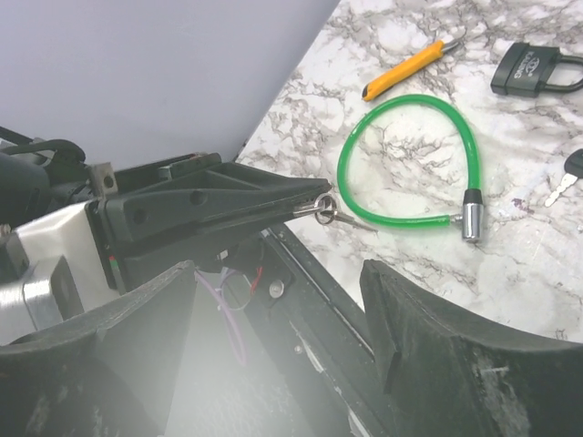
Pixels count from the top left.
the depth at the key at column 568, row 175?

35.0 cm.

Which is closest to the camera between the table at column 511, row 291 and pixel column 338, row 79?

The table at column 511, row 291.

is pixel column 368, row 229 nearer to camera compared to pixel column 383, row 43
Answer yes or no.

Yes.

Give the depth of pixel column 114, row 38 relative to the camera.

59.7 cm.

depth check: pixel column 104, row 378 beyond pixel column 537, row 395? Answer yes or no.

Yes.

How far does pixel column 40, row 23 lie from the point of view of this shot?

54.2 cm.

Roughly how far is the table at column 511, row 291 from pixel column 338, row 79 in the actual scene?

44.8 cm.

